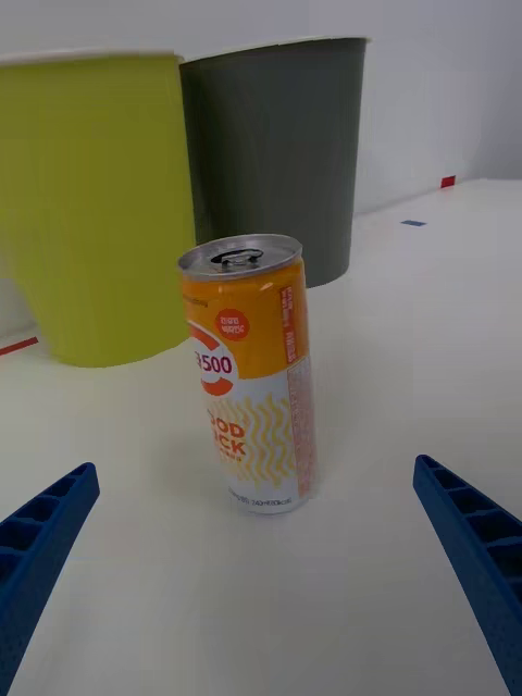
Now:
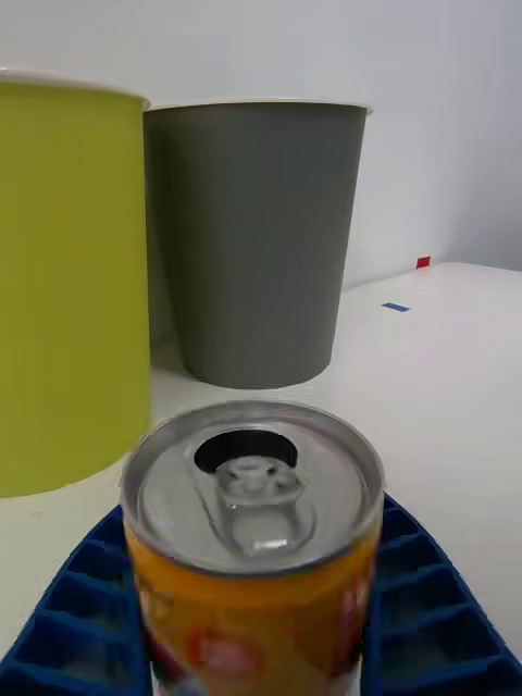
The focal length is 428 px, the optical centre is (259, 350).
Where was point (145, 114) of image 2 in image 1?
[181, 67]
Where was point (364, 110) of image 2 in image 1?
[364, 40]
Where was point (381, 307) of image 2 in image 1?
[400, 224]
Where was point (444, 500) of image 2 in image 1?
[423, 350]
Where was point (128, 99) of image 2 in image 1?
[172, 58]
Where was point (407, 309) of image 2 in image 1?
[422, 224]
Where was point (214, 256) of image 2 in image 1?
[245, 180]
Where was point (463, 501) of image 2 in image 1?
[438, 350]
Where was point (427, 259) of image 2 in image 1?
[452, 178]
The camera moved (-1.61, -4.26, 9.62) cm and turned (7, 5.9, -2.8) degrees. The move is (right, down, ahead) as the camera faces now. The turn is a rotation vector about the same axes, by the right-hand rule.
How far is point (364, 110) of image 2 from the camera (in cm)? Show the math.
Match in image 1: (364, 40)
Lens distortion: small
Without the rotation = (364, 40) rotated by (-7, -5.9, 2.8) degrees = (325, 123)
Disparity in x = 325 − 364 = -39 px
Pixels from centre = 325 − 259 = 66 px
Depth = (focal length × move right − pixels from centre × move ahead) / disparity = (428 × (-1.61) − 66 × 9.62) / (-39) = (-689.08 − 634.92) / (-39) = -1324 / (-39) = 33.9 cm
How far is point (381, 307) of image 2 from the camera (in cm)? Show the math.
Match in image 1: (400, 224)
Lens distortion: small
Without the rotation = (400, 224) rotated by (-7, -5.9, 2.8) degrees = (354, 287)
Disparity in x = 354 − 381 = -27 px
Pixels from centre = 354 − 259 = 95 px
Depth = (focal length × move right − pixels from centre × move ahead) / disparity = (428 × (-1.61) − 95 × 9.62) / (-27) = (-689.08 − 913.9) / (-27) = -1602.98 / (-27) = 59.4 cm
